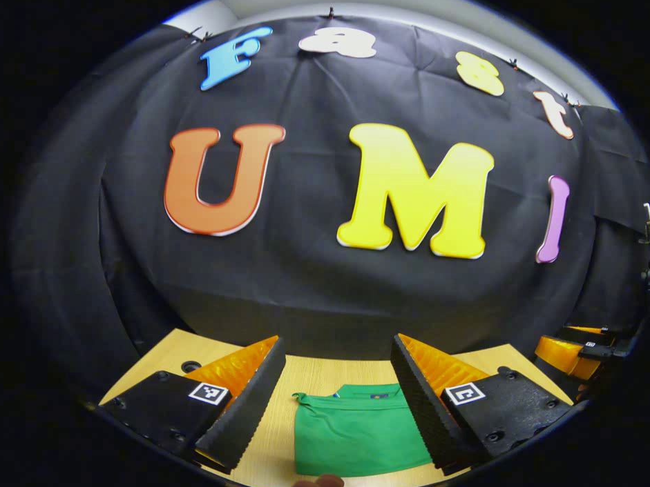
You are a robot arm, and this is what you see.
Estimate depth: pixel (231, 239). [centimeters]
44 cm.
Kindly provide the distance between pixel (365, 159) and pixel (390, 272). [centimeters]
27 cm.
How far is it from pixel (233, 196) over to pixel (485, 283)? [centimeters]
61 cm.
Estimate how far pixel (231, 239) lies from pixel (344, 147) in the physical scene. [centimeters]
31 cm.
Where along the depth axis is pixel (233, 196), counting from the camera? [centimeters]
42 cm.
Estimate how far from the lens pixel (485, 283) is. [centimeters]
42 cm.
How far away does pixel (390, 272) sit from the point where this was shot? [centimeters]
44 cm.
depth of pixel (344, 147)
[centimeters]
40 cm.
